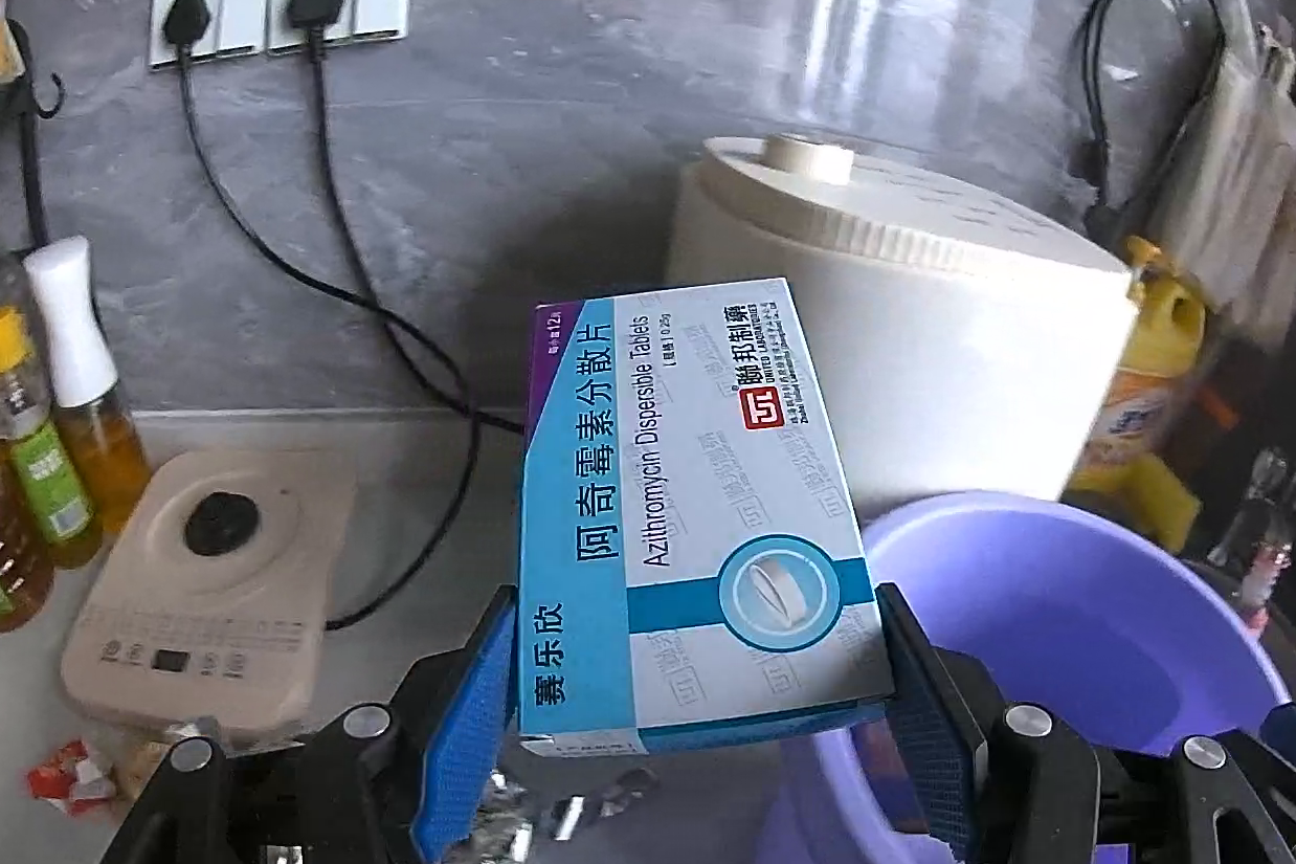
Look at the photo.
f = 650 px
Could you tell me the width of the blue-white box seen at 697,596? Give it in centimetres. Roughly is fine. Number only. 6
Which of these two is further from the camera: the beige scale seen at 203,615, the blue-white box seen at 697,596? beige scale
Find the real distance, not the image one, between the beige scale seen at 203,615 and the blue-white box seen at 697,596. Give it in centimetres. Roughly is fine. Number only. 32
